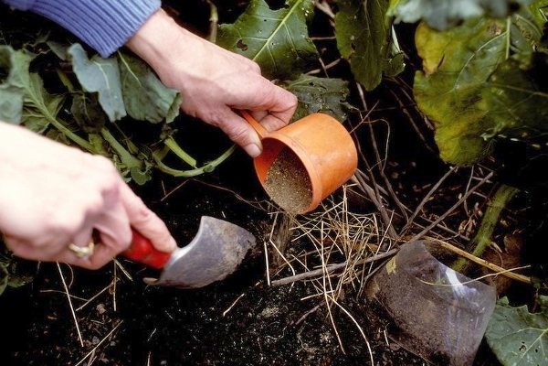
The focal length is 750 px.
Looking through the camera, the plant stem at pixel (488,225) is about 81.0 cm away.
Looking at the spot at pixel (83,290) and the garden trowel at pixel (195,254), the camera sits closer to the garden trowel at pixel (195,254).
distance from the garden trowel at pixel (195,254) to the large leaf at pixel (100,80) is roughly 18.0 cm
The camera sees the large leaf at pixel (100,80) at a depth of 67.5 cm.
The estimated distance from the spot at pixel (26,41) to the plant stem at pixel (488,225) is 51.0 cm.
